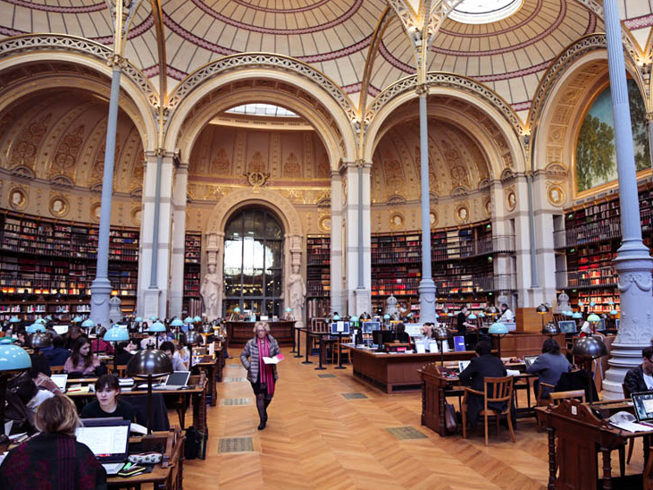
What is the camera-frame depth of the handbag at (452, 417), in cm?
640.2
